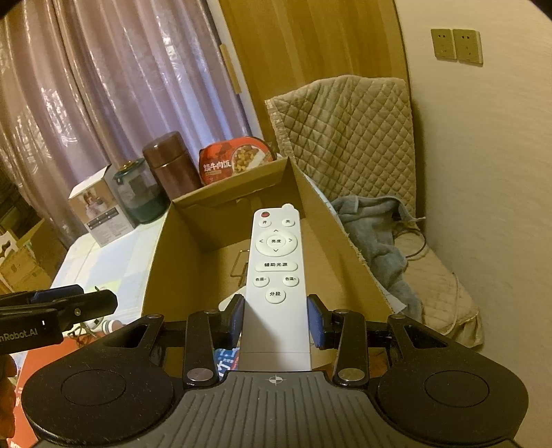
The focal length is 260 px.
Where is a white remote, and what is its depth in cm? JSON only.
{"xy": [275, 343], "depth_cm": 11.8}
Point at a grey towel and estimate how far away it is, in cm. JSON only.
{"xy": [368, 221], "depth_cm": 74.0}
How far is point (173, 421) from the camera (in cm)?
4.0
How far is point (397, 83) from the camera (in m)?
0.589
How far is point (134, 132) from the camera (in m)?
1.307
